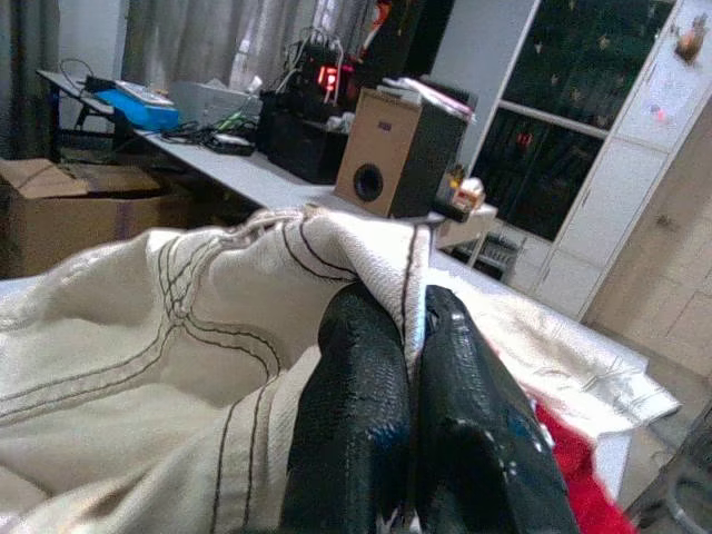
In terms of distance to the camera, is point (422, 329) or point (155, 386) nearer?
point (422, 329)

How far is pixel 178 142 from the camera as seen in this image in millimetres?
1273

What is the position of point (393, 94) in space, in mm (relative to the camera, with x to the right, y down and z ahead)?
(85, -441, 1137)

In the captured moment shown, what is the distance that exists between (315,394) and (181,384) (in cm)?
9.8

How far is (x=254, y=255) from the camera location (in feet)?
0.380

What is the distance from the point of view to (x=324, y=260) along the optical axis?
0.326 ft

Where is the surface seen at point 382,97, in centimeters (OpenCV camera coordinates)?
(5.7, -43.7, 114.7)

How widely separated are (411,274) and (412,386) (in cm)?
2.0

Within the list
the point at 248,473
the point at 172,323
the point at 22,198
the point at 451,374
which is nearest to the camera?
the point at 451,374

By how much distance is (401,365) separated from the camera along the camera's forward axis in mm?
67

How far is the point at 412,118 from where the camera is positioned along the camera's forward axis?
111.0 cm

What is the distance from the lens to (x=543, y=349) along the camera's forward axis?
788 millimetres

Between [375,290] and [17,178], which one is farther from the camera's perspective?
[17,178]

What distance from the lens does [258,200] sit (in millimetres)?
1042

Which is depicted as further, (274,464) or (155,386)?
(155,386)

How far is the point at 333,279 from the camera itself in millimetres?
100

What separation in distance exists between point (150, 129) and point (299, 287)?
1372 millimetres

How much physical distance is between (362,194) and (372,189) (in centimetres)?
3.0

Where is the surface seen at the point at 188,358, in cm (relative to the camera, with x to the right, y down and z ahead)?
(-5.4, 2.8, 14.2)

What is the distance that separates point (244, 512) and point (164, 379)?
0.080 m

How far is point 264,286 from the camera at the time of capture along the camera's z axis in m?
0.117

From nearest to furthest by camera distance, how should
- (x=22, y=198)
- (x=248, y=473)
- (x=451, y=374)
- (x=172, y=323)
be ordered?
(x=451, y=374) < (x=248, y=473) < (x=172, y=323) < (x=22, y=198)
